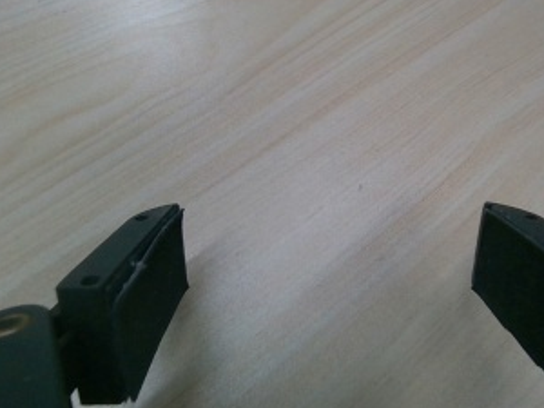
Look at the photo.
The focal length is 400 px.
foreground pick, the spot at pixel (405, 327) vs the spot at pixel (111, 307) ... The spot at pixel (111, 307).
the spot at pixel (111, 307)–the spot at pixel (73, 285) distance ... 0.7 centimetres.
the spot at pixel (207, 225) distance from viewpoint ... 12.1 centimetres.
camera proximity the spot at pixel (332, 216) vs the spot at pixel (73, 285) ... The spot at pixel (73, 285).
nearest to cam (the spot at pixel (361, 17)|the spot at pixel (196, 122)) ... The spot at pixel (196, 122).
